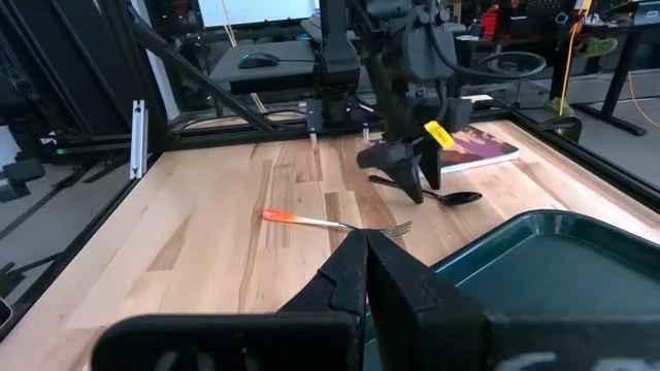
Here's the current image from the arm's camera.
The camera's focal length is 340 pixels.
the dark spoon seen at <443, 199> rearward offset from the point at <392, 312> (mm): 392
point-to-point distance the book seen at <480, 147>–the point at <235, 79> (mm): 742
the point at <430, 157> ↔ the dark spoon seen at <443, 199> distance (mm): 62
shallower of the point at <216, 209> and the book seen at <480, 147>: point at <216, 209>
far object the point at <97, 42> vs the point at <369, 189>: point at <97, 42>
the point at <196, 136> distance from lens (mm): 721
